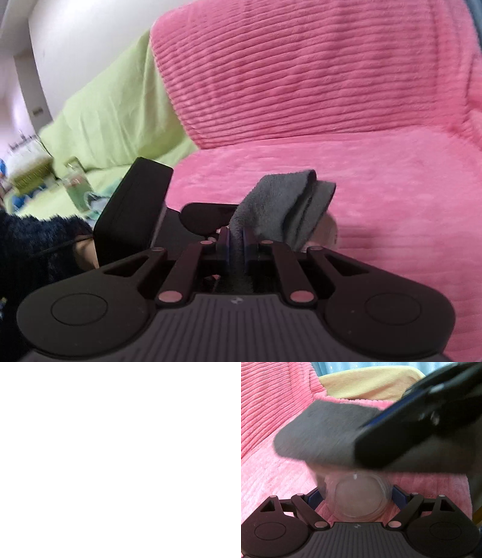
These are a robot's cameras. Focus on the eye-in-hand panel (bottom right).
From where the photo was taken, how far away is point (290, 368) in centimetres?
28.2

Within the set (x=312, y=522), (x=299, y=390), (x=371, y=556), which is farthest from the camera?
(x=299, y=390)

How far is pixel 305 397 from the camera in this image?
0.358 metres

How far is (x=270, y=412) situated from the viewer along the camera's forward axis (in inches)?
10.77

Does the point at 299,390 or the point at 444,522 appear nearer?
the point at 444,522

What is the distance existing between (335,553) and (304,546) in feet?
0.049

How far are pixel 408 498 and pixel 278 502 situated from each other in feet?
0.356

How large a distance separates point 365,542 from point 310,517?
3.8cm

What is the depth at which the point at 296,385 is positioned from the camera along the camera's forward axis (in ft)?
1.056

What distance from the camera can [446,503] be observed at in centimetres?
7.4

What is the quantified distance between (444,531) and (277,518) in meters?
0.095

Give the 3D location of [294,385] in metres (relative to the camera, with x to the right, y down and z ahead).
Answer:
(-0.222, -0.250, 0.317)

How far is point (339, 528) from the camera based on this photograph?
58 mm

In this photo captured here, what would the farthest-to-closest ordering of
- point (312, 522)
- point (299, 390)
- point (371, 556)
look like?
point (299, 390) > point (312, 522) > point (371, 556)

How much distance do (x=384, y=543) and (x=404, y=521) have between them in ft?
0.071

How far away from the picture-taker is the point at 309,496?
10.7 centimetres

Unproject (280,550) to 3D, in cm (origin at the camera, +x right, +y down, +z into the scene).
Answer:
(-3.5, 4.0, 3.5)

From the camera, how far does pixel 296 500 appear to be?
0.086 m

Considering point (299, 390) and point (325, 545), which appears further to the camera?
point (299, 390)

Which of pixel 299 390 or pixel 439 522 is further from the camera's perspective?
pixel 299 390

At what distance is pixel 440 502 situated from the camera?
0.075 meters

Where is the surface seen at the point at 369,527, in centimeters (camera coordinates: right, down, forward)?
(0.4, 3.6, 5.9)

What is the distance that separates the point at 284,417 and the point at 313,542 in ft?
1.278
